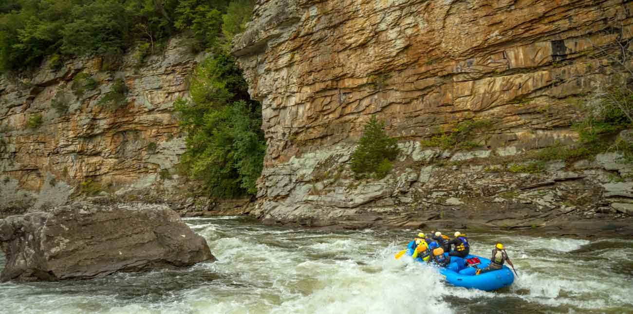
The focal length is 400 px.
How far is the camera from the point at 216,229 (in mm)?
18344

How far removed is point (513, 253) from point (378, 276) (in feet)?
13.8

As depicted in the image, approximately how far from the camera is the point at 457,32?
1812 cm

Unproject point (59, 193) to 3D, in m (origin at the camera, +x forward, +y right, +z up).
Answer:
(31.72, -20.22, -2.91)

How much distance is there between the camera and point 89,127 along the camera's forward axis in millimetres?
31625

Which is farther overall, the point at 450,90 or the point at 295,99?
the point at 295,99

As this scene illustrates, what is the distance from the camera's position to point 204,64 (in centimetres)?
2842

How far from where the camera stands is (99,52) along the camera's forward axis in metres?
32.3

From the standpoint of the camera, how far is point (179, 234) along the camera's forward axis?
12234 mm

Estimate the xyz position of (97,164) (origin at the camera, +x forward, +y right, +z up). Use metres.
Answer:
(31.61, -17.17, -0.57)

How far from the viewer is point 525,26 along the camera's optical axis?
1662 cm

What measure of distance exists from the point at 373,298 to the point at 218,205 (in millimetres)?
20608

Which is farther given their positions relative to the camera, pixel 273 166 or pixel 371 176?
pixel 273 166

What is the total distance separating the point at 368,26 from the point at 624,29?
34.1ft

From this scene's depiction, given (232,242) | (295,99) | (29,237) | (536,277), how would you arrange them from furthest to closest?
(295,99) > (232,242) > (29,237) > (536,277)

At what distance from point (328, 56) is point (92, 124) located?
21084mm

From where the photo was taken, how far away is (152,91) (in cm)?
3067

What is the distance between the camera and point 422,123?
18891 millimetres

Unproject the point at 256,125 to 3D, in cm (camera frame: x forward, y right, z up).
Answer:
(2648, -395, 208)

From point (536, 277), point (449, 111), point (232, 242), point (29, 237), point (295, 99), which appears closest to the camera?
point (536, 277)

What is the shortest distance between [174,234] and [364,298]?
654cm

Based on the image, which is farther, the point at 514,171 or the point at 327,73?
the point at 327,73

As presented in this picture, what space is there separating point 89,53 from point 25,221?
84.1 ft
